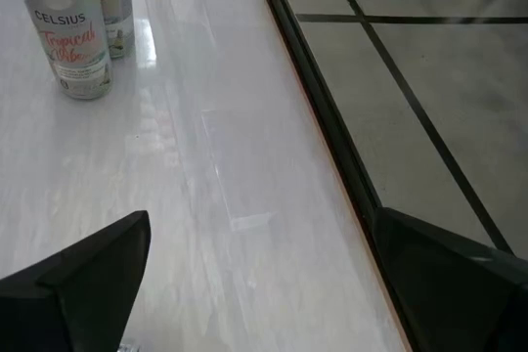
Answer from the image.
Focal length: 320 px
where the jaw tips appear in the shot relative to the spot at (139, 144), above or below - below
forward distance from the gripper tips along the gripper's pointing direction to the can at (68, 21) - 0.182 m
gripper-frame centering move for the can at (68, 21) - left 0.140 m / up 0.083 m
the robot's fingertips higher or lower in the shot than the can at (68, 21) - lower
